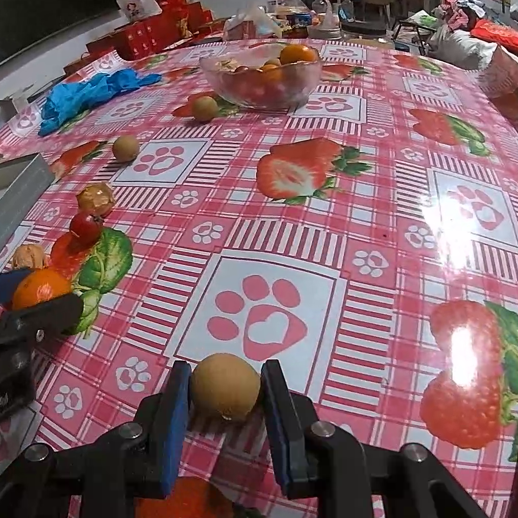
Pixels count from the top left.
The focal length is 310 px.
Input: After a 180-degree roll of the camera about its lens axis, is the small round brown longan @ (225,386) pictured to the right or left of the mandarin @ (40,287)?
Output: left
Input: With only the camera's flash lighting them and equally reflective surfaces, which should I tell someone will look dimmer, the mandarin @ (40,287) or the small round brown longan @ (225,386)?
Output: the mandarin
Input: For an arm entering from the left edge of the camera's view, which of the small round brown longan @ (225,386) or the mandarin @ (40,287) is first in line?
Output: the mandarin
